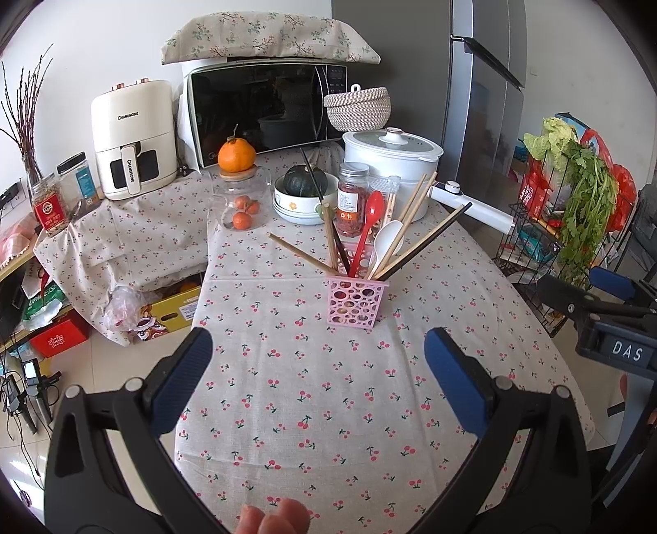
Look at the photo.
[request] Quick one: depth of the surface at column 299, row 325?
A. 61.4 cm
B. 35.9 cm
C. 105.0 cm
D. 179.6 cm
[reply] B.
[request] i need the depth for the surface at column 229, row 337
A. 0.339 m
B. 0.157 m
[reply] A.
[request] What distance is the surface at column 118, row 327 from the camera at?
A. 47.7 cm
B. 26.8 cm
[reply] A.
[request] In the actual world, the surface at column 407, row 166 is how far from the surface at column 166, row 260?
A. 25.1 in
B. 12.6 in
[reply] A.
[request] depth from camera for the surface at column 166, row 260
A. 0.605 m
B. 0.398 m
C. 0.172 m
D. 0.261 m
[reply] A.
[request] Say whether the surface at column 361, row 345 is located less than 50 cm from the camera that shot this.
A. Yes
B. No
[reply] A.
